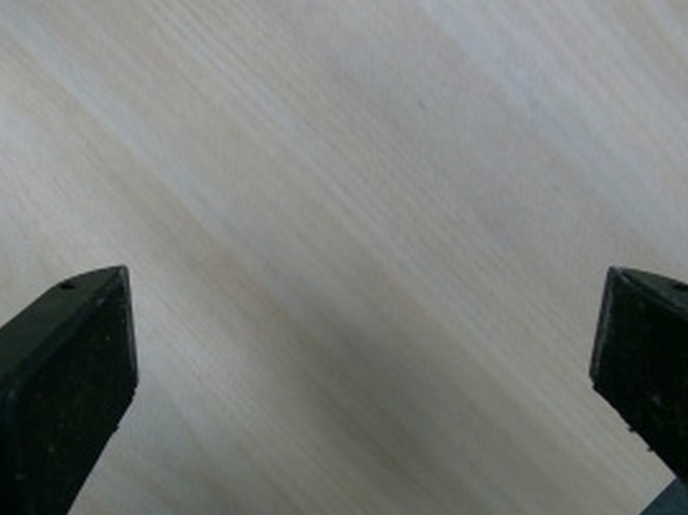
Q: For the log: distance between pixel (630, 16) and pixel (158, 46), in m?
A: 0.127 meters
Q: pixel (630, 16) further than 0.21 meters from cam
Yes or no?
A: no
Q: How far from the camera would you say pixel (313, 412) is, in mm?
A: 149 millimeters
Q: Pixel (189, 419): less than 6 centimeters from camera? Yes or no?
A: no
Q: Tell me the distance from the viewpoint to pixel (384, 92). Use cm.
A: 14.8 centimeters
